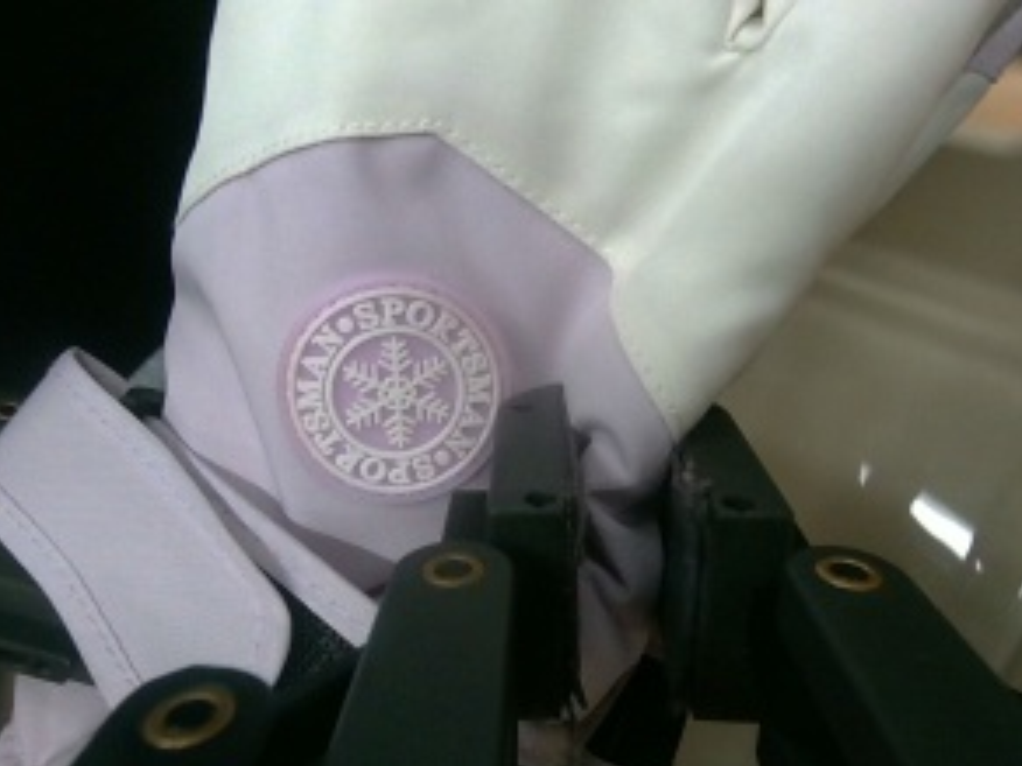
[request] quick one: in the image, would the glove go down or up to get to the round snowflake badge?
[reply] Down.
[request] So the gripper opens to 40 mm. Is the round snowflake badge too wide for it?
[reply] No.
